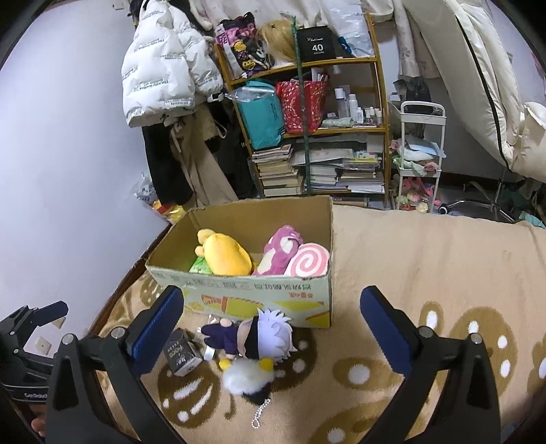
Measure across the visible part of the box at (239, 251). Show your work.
Physical size ≈ 17.8 cm
Opposite edges: (238, 320), (241, 200)
Size in the image = sqrt((241 - 238)^2 + (320 - 200)^2) = 120 px
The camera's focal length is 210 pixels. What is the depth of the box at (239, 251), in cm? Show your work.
Distance from the camera = focal length * physical size / size in the image = 210 * 17.8 / 120 = 31.1 cm
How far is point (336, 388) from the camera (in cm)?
18.5
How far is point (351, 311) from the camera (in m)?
0.258
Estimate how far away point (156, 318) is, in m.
0.074
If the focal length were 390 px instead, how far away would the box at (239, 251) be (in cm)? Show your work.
Distance from the camera = focal length * physical size / size in the image = 390 * 17.8 / 120 = 57.9 cm
